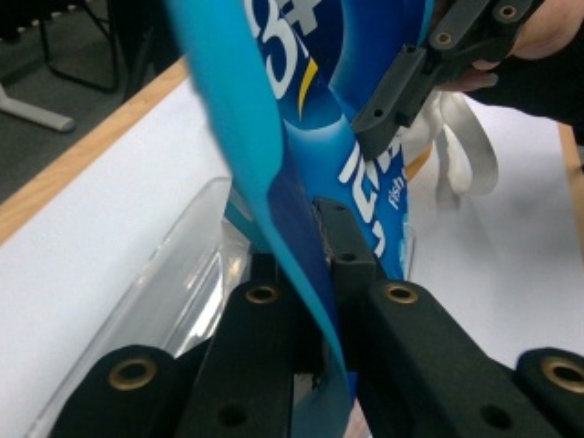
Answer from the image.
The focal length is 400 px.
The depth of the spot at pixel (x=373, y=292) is 3 inches.
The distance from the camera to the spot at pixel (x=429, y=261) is 14 inches.
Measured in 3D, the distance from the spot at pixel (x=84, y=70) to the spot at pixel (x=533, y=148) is 77 inches.
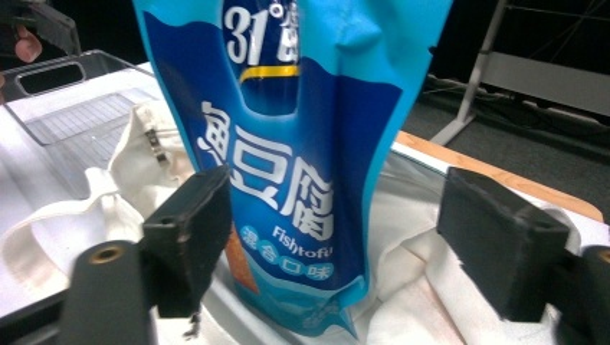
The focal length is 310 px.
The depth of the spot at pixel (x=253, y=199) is 7 inches.
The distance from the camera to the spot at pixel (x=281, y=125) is 6 inches.
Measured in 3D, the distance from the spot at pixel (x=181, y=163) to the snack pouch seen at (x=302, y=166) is 8 inches.
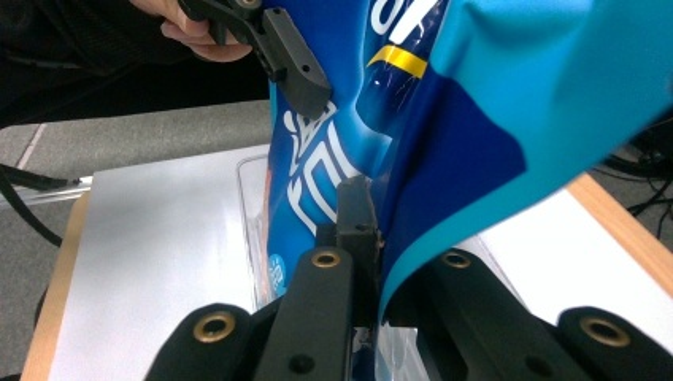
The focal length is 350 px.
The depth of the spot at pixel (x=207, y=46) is 8 inches.
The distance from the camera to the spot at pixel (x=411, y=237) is 3 inches.
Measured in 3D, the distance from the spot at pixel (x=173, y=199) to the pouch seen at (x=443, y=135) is 14 inches.
